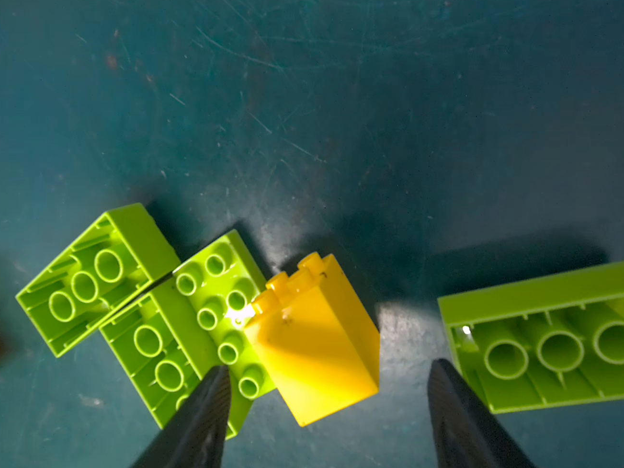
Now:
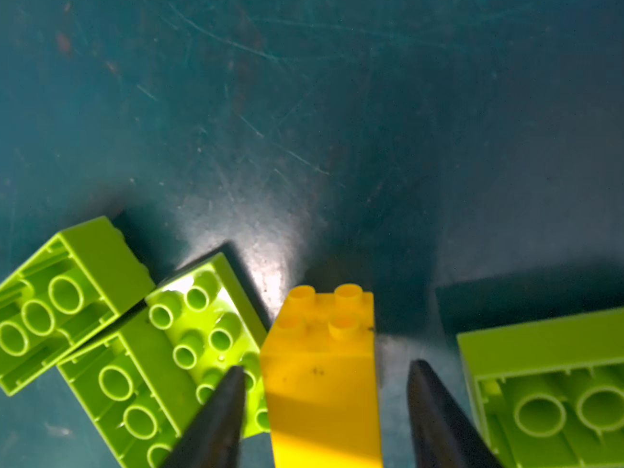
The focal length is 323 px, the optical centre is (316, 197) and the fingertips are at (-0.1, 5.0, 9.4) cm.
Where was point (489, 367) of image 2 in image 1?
[460, 317]
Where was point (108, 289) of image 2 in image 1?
[144, 260]
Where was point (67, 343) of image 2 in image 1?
[108, 309]
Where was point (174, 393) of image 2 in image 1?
[198, 350]
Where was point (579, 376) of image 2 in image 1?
[536, 322]
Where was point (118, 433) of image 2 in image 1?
[150, 389]
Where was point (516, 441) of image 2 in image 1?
[487, 384]
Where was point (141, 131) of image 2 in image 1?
[172, 130]
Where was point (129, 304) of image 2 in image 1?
[160, 274]
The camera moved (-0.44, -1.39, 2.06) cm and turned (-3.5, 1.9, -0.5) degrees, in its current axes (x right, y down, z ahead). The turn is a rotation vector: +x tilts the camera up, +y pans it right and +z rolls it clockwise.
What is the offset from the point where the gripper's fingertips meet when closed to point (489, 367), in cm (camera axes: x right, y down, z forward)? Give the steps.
Same point in image 1: (460, 317)
Lens distortion: small
Corrected for the turn = (460, 317) rotated by (3.5, -1.9, 0.5) degrees = (444, 295)
Disparity in y = 295 − 367 = -72 px
Pixels from centre = 295 − 197 = 98 px
Depth = (focal length × move down − pixels from centre × move ahead) ÷ disparity = (323 × (-1.39) − 98 × 2.06) ÷ (-72) = (-448.97 − 201.88) ÷ (-72) = -650.85 ÷ (-72) = 9.0 cm
Right of the camera ≈ 4.8 cm
Down from the camera ≈ 4.5 cm
Offset = (right, down, depth) − fingertips = (4.8, 4.5, 9.0) − (-0.1, 5.0, 9.4) = (4.9, -0.5, -0.4) cm
Would the fingertips close on that exact spot? maybe
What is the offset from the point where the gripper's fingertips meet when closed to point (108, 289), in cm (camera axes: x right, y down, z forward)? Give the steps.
Same point in image 1: (144, 260)
Lens distortion: small
Corrected for the turn = (144, 260) rotated by (3.5, -1.9, 0.5) degrees = (131, 239)
Disparity in y = 239 − 289 = -50 px
Pixels from centre = 239 − 197 = 42 px
Depth = (focal length × move down − pixels from centre × move ahead) ÷ disparity = (323 × (-1.39) − 42 × 2.06) ÷ (-50) = (-448.97 − 86.52) ÷ (-50) = -535.49 ÷ (-50) = 10.7 cm
Right of the camera = (x − centre x) × depth ÷ focal length = (108 − 316) × 10.7 ÷ 323 = -6.9 cm
Down from the camera = (y − centre y) × depth ÷ focal length = (289 − 197) × 10.7 ÷ 323 = 3.0 cm
Offset = (right, down, depth) − fingertips = (-6.9, 3.0, 10.7) − (-0.1, 5.0, 9.4) = (-6.8, -2.0, 1.3) cm
Would the fingertips close on that exact spot? no
